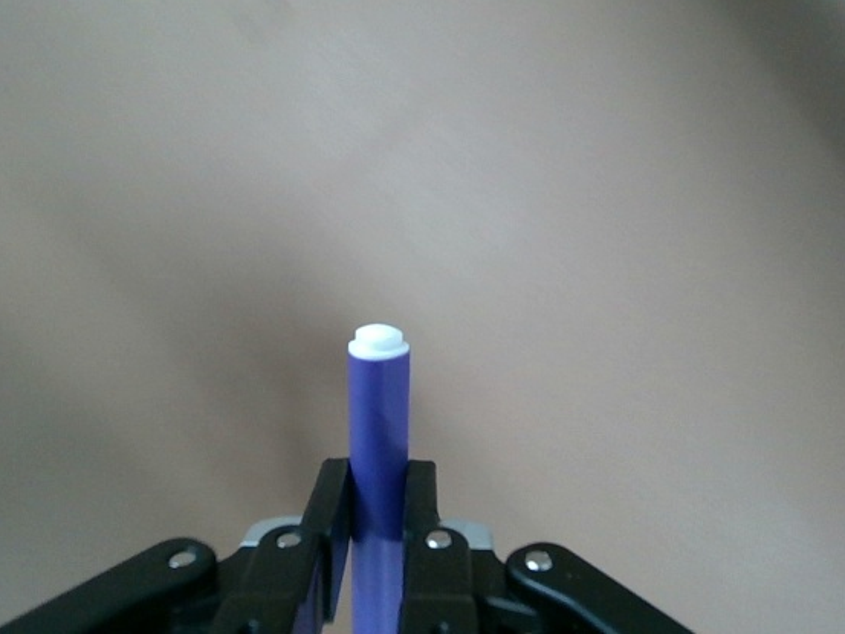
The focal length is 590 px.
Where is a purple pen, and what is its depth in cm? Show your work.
Location: (376, 352)
Edges: (355, 478), (404, 478)
Size in the image = 404 - 355 = 49 px
Physical size ≈ 1.2 cm
Distance = focal length · physical size / size in the image = 590 · 1.2 / 49 = 14.4 cm
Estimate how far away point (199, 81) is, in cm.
31.8
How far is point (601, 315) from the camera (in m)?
0.345
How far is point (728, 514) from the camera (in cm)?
36.2
